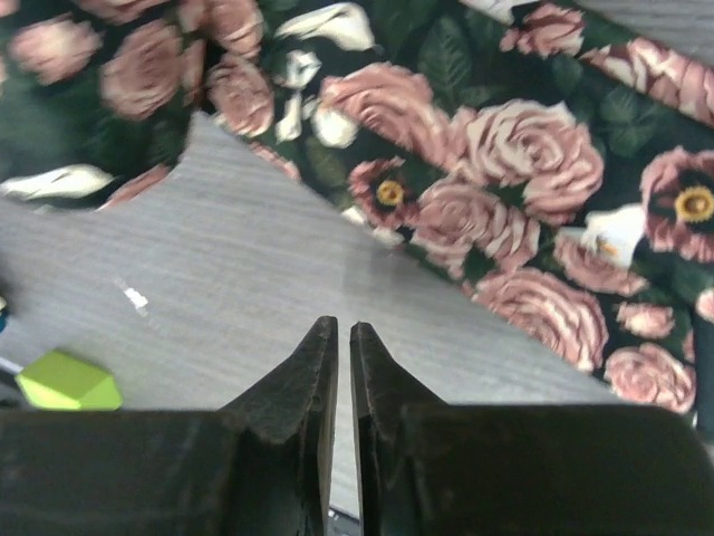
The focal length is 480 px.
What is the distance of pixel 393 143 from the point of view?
123 mm

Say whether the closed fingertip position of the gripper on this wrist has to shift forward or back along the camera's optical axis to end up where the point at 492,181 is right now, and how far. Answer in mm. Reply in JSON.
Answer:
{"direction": "back", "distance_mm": 34}

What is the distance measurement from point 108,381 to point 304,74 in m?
0.224

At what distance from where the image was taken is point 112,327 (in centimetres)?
24.3

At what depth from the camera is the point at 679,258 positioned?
0.342 ft

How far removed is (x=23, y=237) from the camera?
0.235 m

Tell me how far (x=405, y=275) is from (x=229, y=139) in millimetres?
70

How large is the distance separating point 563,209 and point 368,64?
5.7 cm

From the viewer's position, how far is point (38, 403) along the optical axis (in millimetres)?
273

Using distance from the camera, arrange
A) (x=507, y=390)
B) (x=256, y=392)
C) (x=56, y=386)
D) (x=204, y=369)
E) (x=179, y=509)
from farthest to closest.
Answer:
(x=56, y=386), (x=204, y=369), (x=507, y=390), (x=256, y=392), (x=179, y=509)

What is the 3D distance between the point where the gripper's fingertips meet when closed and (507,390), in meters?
0.057

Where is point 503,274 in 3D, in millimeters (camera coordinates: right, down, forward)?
(39, 2, 129)

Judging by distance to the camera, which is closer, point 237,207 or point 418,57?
point 418,57

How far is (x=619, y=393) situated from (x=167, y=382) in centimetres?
20.7

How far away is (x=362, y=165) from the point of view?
5.15 inches

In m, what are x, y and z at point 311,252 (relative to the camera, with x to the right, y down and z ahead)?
(-0.015, -0.005, 0.161)

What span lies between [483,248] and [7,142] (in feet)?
0.364

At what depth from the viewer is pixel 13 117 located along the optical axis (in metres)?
0.092

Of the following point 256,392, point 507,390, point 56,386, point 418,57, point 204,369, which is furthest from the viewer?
point 56,386

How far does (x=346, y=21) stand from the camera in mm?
113

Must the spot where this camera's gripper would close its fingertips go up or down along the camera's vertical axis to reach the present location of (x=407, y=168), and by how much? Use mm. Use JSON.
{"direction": "up", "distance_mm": 46}

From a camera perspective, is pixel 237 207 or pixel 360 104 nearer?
pixel 360 104

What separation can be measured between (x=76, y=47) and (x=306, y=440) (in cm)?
8.3

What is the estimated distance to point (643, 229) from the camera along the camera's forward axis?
0.105 m

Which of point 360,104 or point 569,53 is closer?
point 569,53

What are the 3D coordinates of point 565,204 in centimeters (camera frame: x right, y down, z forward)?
(4.7, -1.4, 11.0)

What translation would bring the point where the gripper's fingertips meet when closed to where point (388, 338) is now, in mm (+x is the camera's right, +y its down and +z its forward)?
(15, 4, 17)
